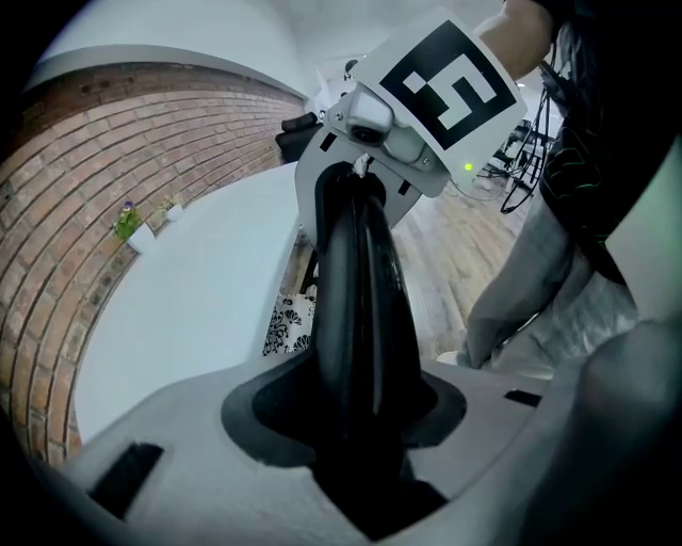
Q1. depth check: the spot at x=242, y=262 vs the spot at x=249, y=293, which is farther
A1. spot at x=242, y=262

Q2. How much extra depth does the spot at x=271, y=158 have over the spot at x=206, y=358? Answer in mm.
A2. 1067

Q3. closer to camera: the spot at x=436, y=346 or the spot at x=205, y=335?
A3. spot at x=205, y=335

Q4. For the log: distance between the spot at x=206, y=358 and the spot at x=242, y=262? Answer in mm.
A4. 95

